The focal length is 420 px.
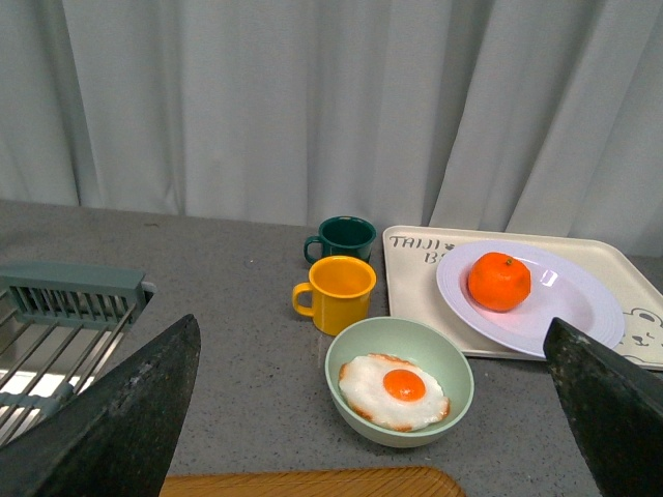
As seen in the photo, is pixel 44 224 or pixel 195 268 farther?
pixel 44 224

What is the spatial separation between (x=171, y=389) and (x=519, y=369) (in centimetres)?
45.7

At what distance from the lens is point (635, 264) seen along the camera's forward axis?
66.0 centimetres

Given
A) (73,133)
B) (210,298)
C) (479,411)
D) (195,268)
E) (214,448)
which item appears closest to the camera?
(214,448)

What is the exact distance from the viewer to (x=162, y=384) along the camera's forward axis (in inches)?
3.13

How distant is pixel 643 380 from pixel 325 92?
0.577 m

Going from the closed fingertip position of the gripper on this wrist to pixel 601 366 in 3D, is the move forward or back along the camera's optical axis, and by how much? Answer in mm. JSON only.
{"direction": "back", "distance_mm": 22}

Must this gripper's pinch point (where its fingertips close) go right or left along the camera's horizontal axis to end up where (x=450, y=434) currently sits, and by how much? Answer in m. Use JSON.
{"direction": "right", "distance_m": 0.101}

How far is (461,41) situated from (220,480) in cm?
57.2

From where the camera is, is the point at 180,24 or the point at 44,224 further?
the point at 44,224

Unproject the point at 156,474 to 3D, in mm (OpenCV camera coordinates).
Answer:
(-34, 44, 81)

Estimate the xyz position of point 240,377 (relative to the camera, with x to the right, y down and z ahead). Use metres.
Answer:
(-0.093, 0.127, 0.428)

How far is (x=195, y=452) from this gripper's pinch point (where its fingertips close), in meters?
0.324

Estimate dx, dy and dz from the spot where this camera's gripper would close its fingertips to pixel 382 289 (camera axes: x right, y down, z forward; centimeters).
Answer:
(6.1, 2.9, 46.5)

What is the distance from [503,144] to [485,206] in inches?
4.07

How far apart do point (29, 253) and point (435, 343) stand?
59.3cm

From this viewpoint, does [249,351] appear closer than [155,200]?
Yes

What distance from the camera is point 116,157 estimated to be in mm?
653

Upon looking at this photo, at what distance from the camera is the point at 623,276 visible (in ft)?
2.037

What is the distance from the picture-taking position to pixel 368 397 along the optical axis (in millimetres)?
382

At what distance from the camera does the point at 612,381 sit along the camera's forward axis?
77mm

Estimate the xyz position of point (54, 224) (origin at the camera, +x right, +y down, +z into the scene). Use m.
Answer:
(-0.455, -0.050, 0.675)

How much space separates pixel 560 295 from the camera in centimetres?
56.9

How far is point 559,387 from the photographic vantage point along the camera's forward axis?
3.64 inches

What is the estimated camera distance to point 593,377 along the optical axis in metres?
0.082

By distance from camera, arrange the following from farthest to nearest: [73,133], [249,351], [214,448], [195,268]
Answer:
[73,133], [195,268], [249,351], [214,448]

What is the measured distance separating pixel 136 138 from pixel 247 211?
203 mm
